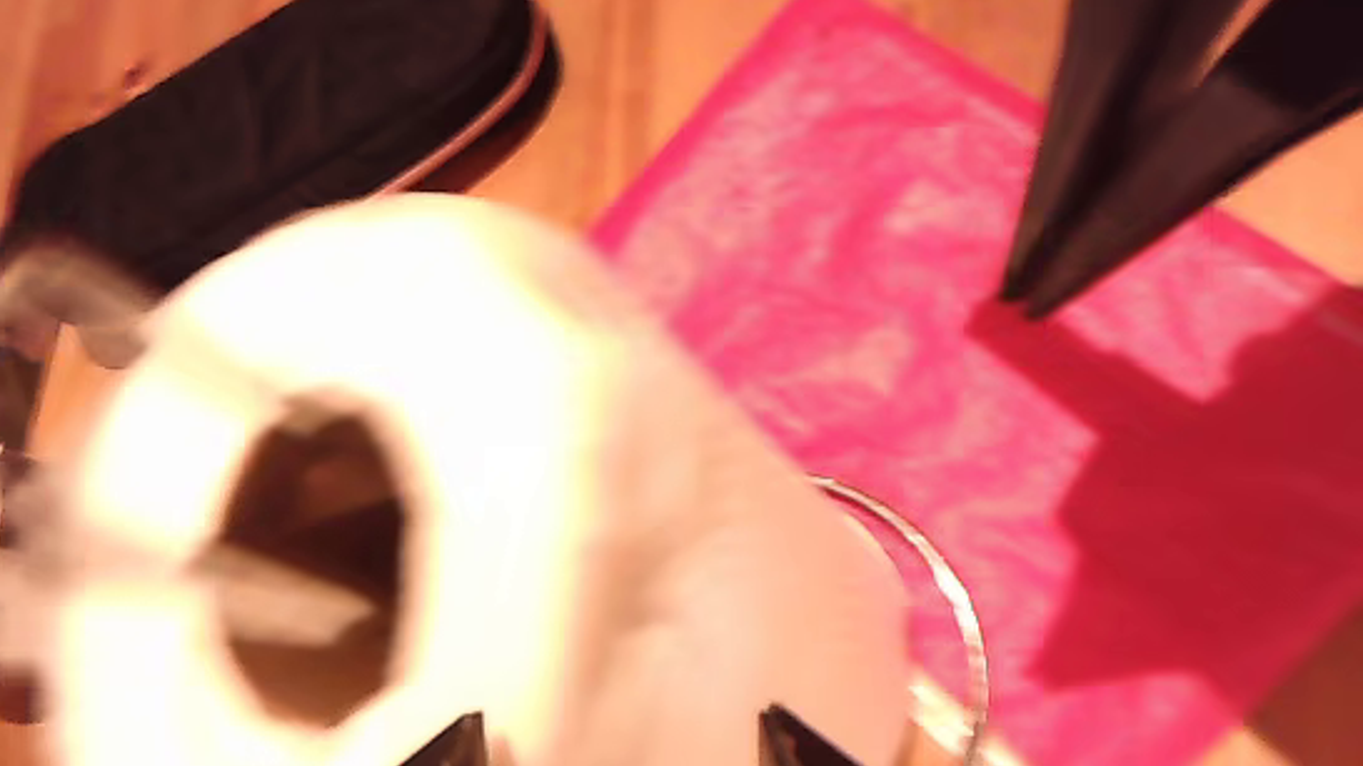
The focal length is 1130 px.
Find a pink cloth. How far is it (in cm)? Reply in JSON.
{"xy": [1132, 467], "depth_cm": 32.4}
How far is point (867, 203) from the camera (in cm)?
37.4
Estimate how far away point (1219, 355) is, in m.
0.322
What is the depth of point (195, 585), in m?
0.166
